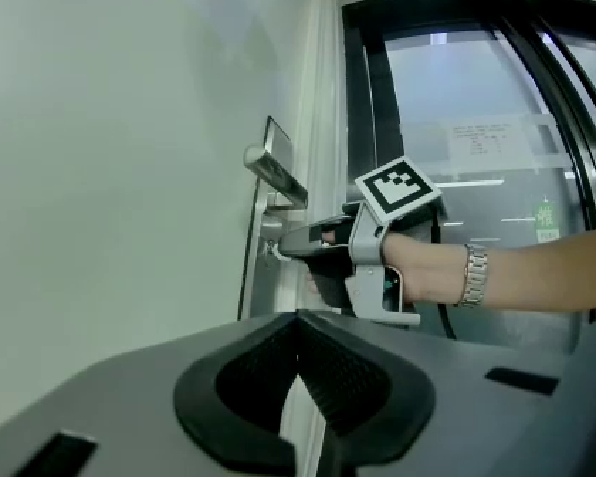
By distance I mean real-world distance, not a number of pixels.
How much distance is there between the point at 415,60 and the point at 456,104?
33.3 centimetres

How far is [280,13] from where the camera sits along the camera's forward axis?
298mm

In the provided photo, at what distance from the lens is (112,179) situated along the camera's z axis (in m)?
0.121

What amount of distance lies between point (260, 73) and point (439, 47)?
1.077 m

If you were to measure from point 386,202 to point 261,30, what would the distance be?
0.348m

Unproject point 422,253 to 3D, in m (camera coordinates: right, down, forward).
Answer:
(0.116, 0.016, 0.187)

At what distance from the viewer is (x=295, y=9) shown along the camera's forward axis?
0.359 m

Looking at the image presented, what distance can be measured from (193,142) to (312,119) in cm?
27.3

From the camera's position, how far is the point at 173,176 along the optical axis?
16.9cm

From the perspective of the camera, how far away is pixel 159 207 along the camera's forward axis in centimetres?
16.0

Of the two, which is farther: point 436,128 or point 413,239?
point 436,128

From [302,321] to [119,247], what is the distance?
14.0cm

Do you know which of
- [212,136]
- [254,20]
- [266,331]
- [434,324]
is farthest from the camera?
[434,324]

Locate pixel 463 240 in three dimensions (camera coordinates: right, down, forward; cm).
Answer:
(52.0, 2.0, 58.7)

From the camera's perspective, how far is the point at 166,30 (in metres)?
0.127

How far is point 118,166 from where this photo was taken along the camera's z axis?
0.123 metres

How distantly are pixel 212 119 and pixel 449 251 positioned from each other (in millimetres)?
277

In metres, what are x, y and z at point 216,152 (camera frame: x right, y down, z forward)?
(-0.089, -0.092, 0.211)

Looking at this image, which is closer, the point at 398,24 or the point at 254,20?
the point at 254,20

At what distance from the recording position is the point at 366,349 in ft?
0.247

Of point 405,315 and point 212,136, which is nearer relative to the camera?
point 405,315

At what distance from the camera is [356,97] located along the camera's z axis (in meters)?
0.735

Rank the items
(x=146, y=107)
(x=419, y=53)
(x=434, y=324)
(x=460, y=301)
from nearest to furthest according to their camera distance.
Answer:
(x=146, y=107)
(x=460, y=301)
(x=434, y=324)
(x=419, y=53)
